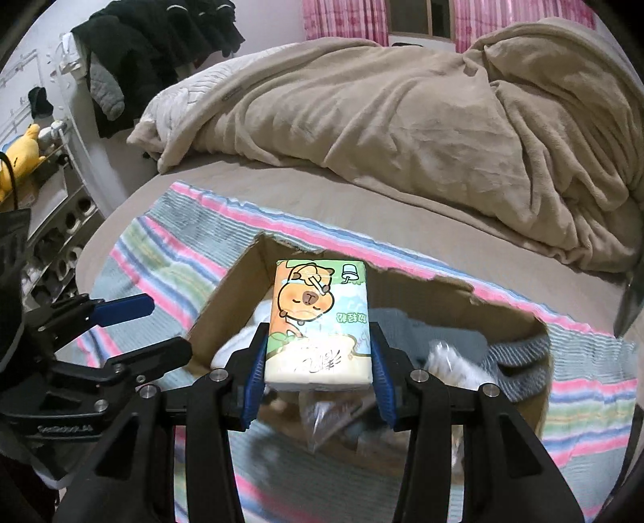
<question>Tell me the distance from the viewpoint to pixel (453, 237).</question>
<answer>Roughly 0.310 m.</answer>
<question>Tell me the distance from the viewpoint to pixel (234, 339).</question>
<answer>Roughly 0.182 m.</answer>
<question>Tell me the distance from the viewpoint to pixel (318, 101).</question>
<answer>Roughly 0.348 m.</answer>
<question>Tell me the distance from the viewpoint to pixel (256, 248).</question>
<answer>Roughly 0.207 m.</answer>
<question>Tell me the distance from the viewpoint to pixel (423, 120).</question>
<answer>Roughly 0.286 m.</answer>
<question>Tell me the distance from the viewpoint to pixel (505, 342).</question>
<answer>Roughly 0.149 m.</answer>
